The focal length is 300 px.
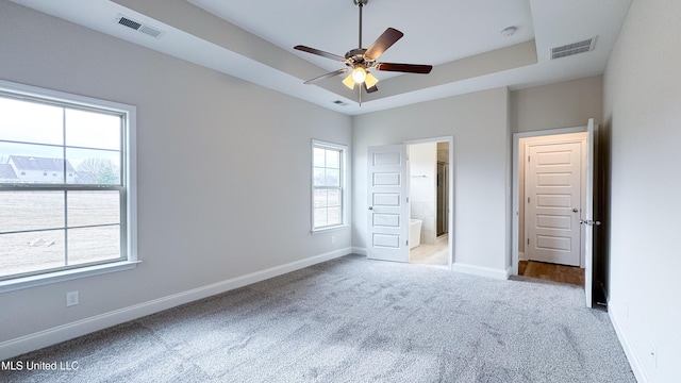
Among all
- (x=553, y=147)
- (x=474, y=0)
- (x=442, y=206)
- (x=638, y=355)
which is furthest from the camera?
(x=442, y=206)

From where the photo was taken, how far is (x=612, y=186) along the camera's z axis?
3.12 metres

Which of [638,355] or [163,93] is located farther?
[163,93]

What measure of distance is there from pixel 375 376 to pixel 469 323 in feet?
4.14

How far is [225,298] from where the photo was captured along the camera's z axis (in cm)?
350

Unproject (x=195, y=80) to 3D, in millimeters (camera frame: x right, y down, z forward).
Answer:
(-1684, -1289, 3424)

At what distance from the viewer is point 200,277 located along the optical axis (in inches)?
138

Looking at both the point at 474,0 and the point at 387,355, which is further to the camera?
the point at 474,0

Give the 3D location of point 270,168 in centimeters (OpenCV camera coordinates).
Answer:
(-102, -34, 434)

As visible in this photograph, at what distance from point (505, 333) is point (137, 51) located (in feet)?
14.5

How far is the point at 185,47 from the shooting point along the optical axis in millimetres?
3037

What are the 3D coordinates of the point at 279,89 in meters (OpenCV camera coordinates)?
(-0.90, -1.50, 4.36)

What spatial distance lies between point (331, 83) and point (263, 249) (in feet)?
8.67

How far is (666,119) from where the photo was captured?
1.63m

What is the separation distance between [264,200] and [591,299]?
13.3ft

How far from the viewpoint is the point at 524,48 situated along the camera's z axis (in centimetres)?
354

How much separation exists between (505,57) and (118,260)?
16.0ft

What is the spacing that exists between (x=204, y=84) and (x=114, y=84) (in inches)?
36.1

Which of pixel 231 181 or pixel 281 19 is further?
pixel 231 181

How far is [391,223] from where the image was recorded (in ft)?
17.3

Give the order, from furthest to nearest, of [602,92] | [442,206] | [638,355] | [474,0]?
[442,206] → [602,92] → [474,0] → [638,355]

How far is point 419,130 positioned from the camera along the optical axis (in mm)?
5016

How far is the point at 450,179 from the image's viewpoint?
470cm
